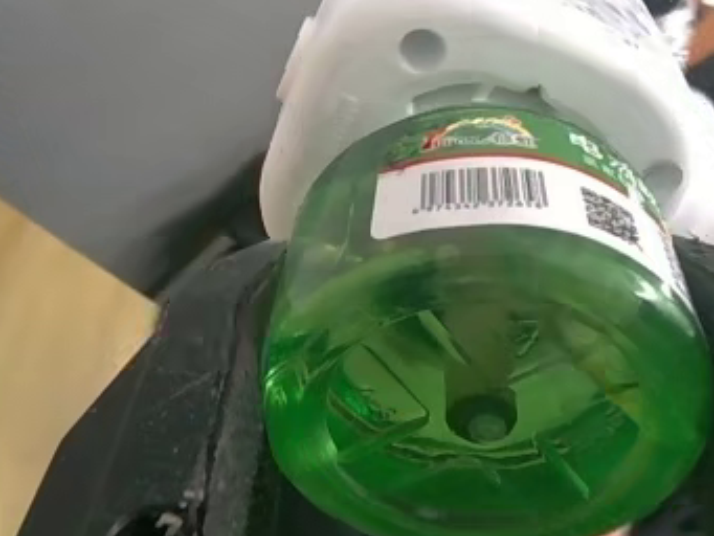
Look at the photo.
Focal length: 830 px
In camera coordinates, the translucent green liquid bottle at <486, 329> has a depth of 7.5 centimetres.
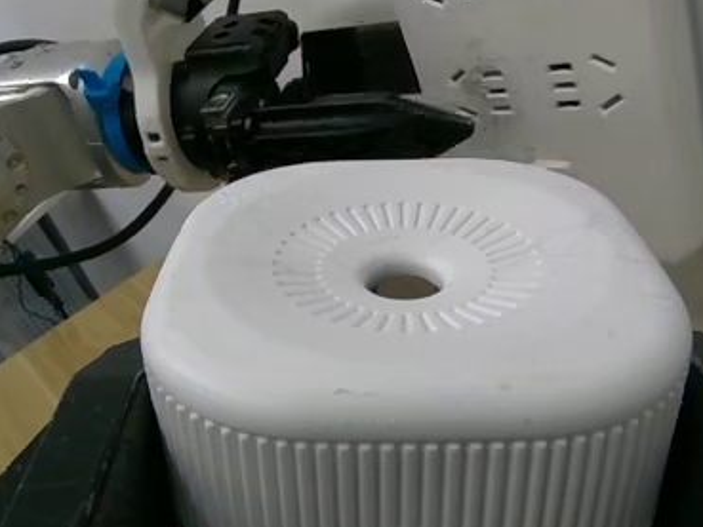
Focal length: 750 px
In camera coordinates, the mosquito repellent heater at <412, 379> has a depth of 6.4 centimetres.
